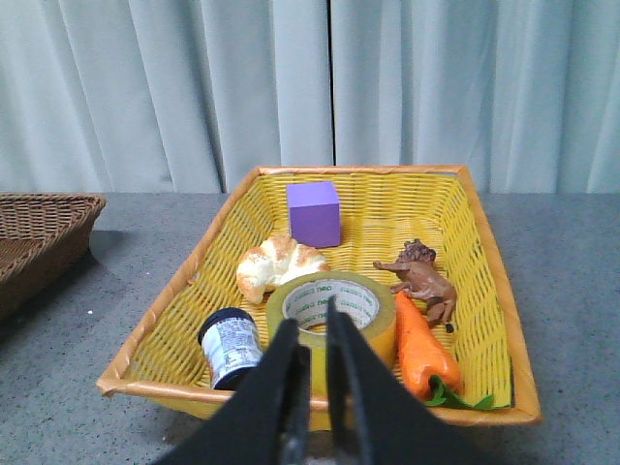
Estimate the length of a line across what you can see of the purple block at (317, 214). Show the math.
Real size ≈ 6.0 cm
Endpoints: (289, 217), (340, 213)
Size in the image = √((340 − 289)² + (217 − 213)²) = 51 px
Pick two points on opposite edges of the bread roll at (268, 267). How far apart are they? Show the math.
Real size ≈ 8.6 cm
Endpoints: (237, 284), (309, 247)
Size in the image = √((309 − 237)² + (284 − 247)²) = 81 px
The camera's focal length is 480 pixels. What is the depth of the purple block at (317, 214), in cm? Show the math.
Distance from the camera = focal length × real size ÷ size in the image = 480 × 6.0 ÷ 51 = 56.5 cm
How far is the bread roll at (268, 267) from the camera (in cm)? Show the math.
Distance from the camera = focal length × real size ÷ size in the image = 480 × 8.6 ÷ 81 = 51.0 cm
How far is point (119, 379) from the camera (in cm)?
33.0
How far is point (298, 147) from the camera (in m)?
0.757
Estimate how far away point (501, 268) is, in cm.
41.4
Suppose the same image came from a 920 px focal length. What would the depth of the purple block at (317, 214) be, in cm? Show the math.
Distance from the camera = focal length × real size ÷ size in the image = 920 × 6.0 ÷ 51 = 108.2 cm
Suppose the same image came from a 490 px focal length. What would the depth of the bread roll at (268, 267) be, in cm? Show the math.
Distance from the camera = focal length × real size ÷ size in the image = 490 × 8.6 ÷ 81 = 52.0 cm
